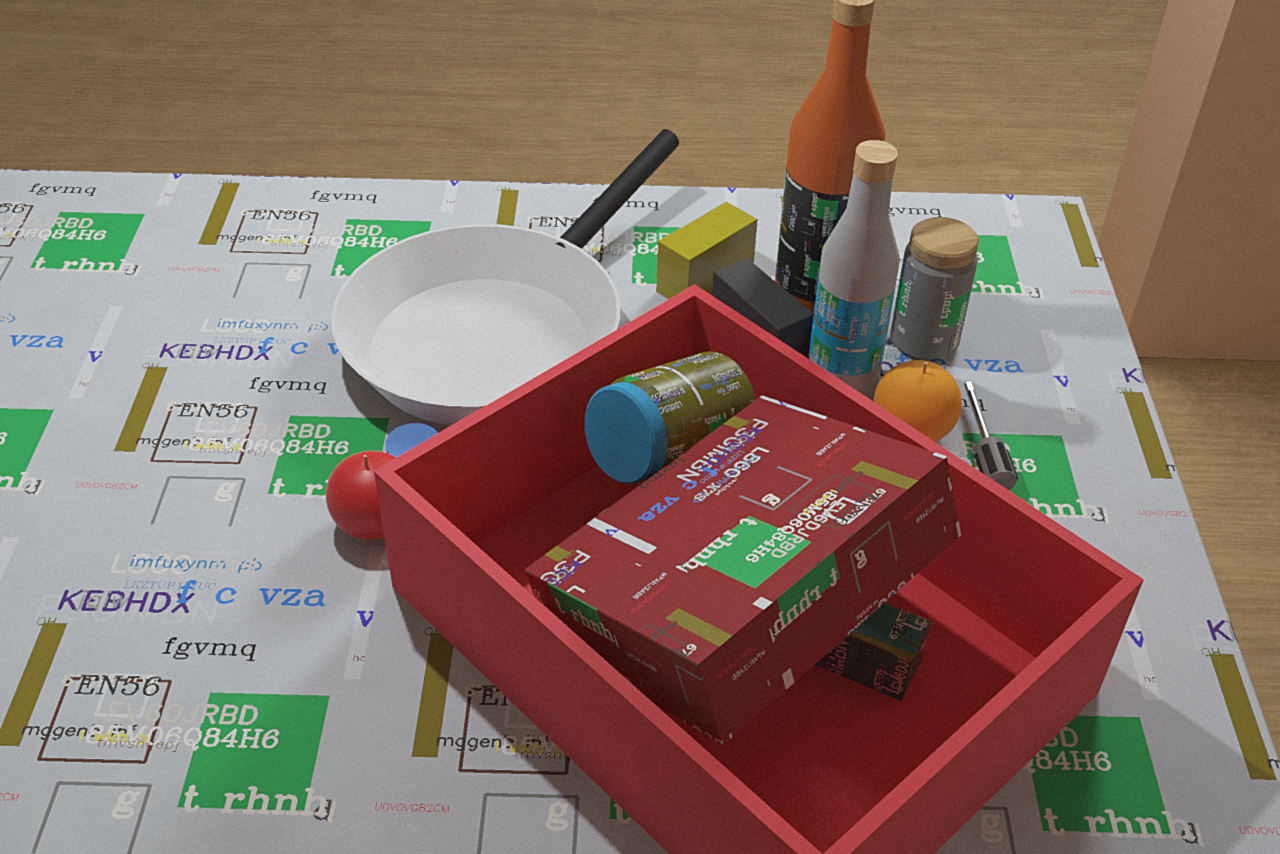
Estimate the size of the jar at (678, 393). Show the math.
Real span ~ 12.1 cm
Opposite edges: (593, 456), (728, 357)
Span in the image = sqrt((728 - 593)**2 + (456 - 357)**2) = 167 px
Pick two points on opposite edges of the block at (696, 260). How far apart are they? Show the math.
Real span ~ 10.3 cm
Opposite edges: (656, 284), (756, 225)
Span in the image = sqrt((756 - 656)**2 + (284 - 225)**2) = 116 px
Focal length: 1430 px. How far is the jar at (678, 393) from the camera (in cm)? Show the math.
Distance = focal length * real span / span in the image = 1430 * 12.1 / 167 = 103.6 cm
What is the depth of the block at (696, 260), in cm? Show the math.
Distance = focal length * real span / span in the image = 1430 * 10.3 / 116 = 127.0 cm
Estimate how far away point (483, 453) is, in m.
1.012
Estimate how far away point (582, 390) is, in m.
1.057
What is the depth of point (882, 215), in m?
1.063
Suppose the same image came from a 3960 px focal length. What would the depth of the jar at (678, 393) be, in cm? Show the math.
Distance = focal length * real span / span in the image = 3960 * 12.1 / 167 = 286.9 cm
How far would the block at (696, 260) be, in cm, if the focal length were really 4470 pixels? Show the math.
Distance = focal length * real span / span in the image = 4470 * 10.3 / 116 = 396.9 cm
